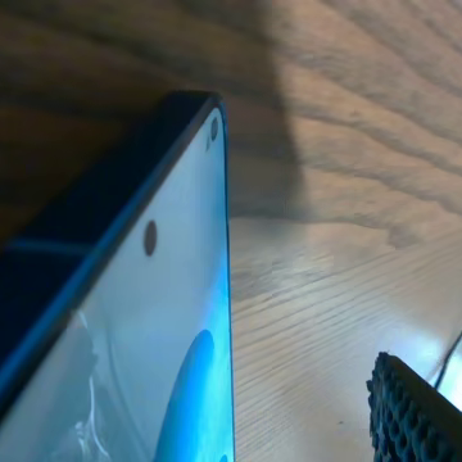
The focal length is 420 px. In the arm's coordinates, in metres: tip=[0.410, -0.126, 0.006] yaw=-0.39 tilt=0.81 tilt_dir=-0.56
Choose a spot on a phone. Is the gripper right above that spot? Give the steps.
Phone: pixel (71, 352)
Where the gripper would land: (235, 348)
Error right in the image ≈ -0.036 m
Error up in the image ≈ 0.041 m
Image right, in the arm's axes = (cos(yaw), sin(yaw)) = (cos(-0.39), sin(-0.39)) = (0.925, -0.380)
Image up, in the arm's axes = (-sin(yaw), cos(yaw)) = (0.380, 0.925)
Move = error right × image right + error up × image up = -0.036 × (0.925, -0.380) + 0.041 × (0.380, 0.925) = (-0.018, 0.052) m
New position = tip + move = (0.410, -0.126) + (-0.018, 0.052) = (0.392, -0.074) m
Length of the move = √((-0.018)² + 0.052²) = 0.055 m
Lined up (within 0.02 m)? 0.055 ≥ 0.02, so no
